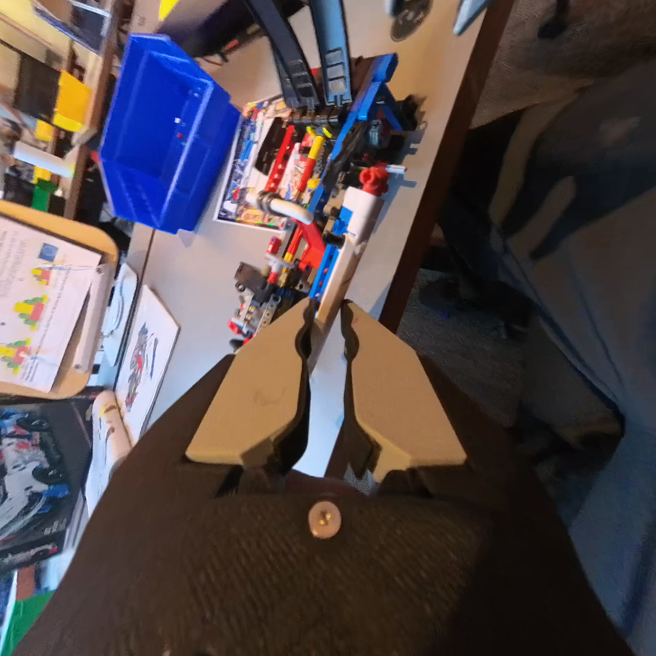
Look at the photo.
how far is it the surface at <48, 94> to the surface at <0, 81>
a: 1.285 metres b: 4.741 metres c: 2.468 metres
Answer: c
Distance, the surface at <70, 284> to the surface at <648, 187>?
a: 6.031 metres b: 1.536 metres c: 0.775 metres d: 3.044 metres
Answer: c
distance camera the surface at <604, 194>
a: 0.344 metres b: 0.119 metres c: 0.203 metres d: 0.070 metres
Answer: c
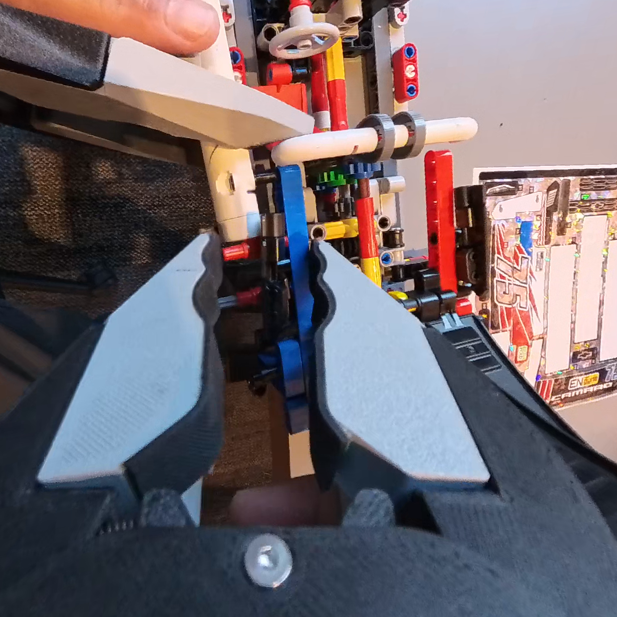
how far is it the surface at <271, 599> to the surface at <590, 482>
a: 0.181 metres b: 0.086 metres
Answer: b
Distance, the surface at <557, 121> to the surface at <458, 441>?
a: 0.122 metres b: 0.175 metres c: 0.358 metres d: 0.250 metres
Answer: d
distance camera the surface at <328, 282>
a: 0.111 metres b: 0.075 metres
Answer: a
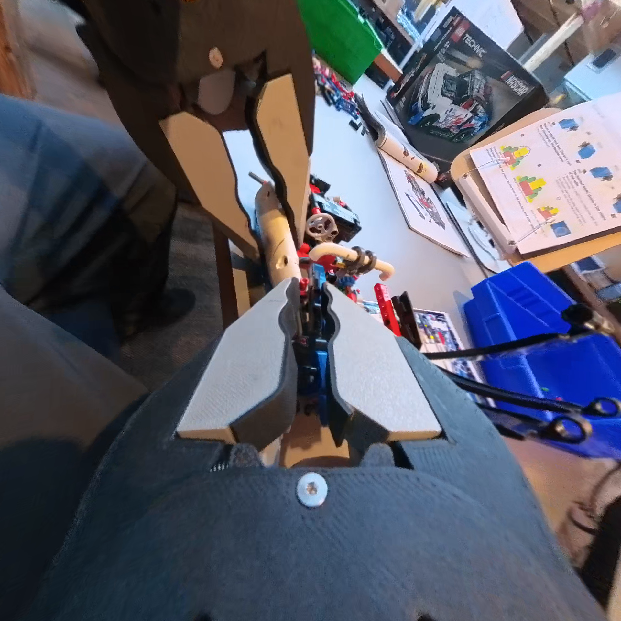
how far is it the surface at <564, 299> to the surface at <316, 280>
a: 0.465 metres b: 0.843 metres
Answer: a
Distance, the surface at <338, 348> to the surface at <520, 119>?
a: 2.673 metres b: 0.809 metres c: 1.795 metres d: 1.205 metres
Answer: b
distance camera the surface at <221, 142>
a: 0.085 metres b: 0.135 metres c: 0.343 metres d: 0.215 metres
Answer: b
